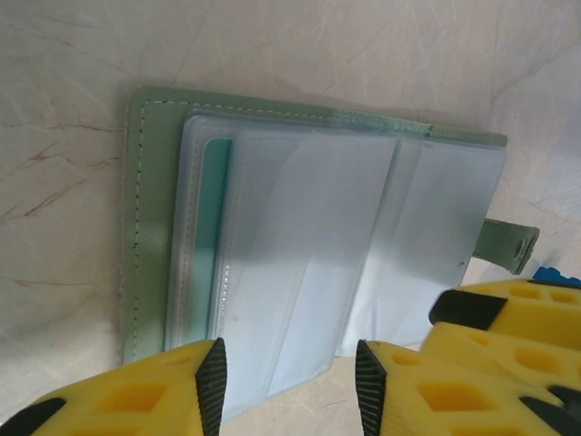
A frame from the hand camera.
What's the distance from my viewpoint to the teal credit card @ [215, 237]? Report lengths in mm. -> 94 millimeters
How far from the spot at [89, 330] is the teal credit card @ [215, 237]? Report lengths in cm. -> 4.1 centimeters
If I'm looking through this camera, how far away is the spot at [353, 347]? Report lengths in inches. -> 6.2 inches
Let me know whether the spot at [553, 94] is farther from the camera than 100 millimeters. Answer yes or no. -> yes
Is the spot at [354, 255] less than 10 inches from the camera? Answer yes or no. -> yes
